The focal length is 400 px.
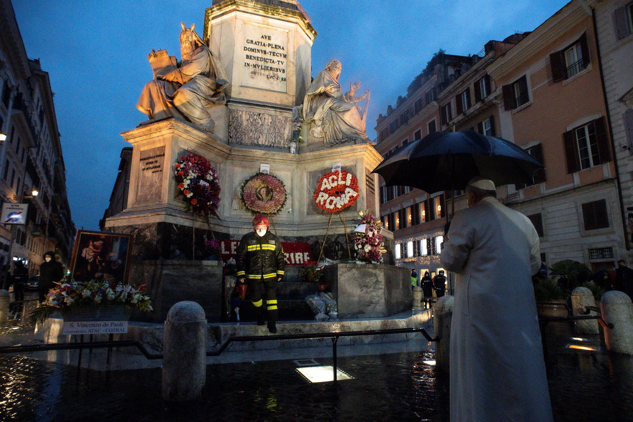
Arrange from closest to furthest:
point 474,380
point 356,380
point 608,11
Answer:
point 474,380, point 356,380, point 608,11

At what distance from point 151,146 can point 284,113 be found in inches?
147

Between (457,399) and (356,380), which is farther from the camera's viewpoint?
(356,380)

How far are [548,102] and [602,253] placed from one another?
919 cm

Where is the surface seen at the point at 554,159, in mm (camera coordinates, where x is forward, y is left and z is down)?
(22844, -13437, -2889)

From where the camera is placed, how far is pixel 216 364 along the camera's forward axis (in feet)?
17.6

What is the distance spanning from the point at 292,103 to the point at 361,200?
386cm

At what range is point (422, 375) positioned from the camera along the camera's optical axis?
4867 mm

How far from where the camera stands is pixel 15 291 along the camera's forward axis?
1869 cm

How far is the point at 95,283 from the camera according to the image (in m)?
5.36

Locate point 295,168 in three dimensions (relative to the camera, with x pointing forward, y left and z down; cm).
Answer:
(1052, 53, -109)

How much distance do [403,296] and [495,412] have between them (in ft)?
21.8

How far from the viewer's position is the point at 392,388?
433cm

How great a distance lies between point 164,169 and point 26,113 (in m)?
37.2

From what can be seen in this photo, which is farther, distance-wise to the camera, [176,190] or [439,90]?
[439,90]

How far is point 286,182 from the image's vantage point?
10.4 meters

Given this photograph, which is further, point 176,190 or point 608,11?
point 608,11

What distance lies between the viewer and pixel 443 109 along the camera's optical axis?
3606 centimetres

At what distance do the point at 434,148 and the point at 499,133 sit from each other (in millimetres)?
27625

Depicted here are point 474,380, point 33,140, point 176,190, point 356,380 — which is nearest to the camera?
point 474,380

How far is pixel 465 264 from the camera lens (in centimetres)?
295

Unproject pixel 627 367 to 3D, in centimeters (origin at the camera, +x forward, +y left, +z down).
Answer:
(551, -424, 213)

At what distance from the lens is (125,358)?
5.62m
